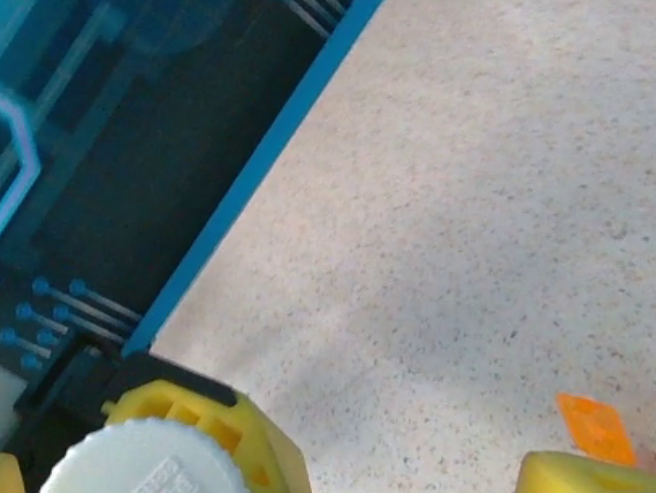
Tell me the distance from the camera to the point at (47, 207). Give it in cm. Leave out the unit.
Answer: 69.1
What's the z-distance of the point at (160, 15) from the camera in cm? Leave out the unit.
Answer: 69.2
I'm wondering how far the point at (273, 463) is from the point at (388, 383). Give it in cm. Leave out the unit.
Answer: 29.9
Let me know the depth of the point at (273, 463). Give it in cm. Leave out the unit.
Answer: 16.3
Compute the depth of the point at (388, 383) in camera coordinates. Give it in cm. Leave out the unit.
Answer: 45.3
So is the point at (54, 451) further from the camera than 12 cm, would you say?
Answer: Yep
What's the z-distance of the point at (288, 55) from the camera in cm? Leave out the unit.
Answer: 78.6
I want to know how far the point at (76, 404) is from the camera. Give it in cm. Leave out the unit.
Answer: 18.4
